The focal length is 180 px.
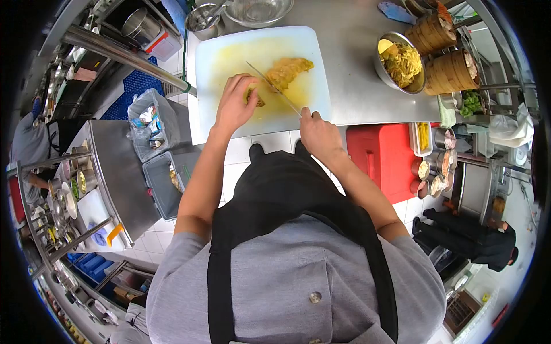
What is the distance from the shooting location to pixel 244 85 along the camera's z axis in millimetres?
348

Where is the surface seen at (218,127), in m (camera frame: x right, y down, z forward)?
(-0.131, -0.080, 0.370)

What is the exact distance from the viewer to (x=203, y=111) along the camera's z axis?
47.5cm

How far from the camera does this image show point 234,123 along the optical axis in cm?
37.0

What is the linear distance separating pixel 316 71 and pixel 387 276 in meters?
0.518

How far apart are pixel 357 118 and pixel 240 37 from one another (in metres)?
0.448

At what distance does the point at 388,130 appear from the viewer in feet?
2.670

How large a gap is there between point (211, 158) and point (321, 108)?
0.334m

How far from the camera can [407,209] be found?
152.2cm

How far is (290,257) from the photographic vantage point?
0.599 ft

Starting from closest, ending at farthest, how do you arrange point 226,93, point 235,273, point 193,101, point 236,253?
1. point 235,273
2. point 236,253
3. point 226,93
4. point 193,101

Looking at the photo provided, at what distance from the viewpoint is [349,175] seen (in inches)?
13.83

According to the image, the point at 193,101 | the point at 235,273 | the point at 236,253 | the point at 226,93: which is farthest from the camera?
the point at 193,101

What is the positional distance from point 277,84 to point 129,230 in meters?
0.902

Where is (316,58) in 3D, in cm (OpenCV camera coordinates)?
(11.7, -32.2, 45.9)

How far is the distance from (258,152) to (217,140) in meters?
0.973

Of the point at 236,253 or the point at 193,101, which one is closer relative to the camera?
the point at 236,253

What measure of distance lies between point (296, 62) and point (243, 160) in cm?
100.2

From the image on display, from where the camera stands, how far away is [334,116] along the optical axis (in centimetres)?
51.6

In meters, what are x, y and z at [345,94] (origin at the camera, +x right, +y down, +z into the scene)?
(0.218, -0.222, 0.506)

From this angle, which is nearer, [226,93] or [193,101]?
[226,93]

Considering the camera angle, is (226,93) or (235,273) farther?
(226,93)

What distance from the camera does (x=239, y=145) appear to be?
1.323 metres
